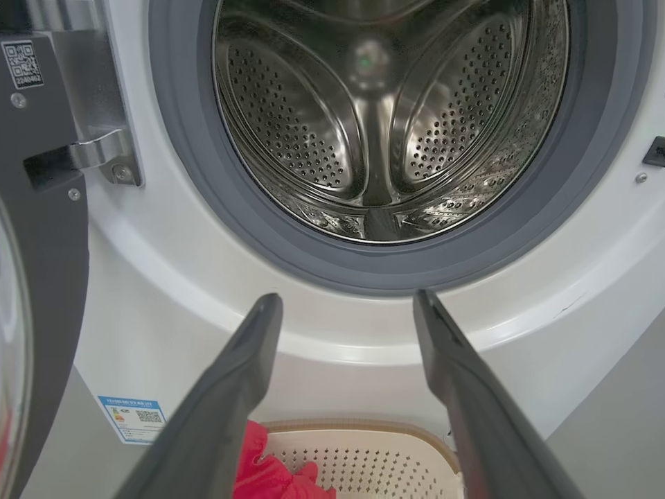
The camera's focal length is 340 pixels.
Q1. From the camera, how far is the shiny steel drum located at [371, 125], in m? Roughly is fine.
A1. 0.50

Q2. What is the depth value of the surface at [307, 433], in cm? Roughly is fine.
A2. 39

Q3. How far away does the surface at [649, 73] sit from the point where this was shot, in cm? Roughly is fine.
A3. 19

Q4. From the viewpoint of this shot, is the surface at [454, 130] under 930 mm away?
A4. Yes

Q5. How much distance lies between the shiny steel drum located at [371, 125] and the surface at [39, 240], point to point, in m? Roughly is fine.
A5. 0.42

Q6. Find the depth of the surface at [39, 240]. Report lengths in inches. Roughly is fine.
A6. 7

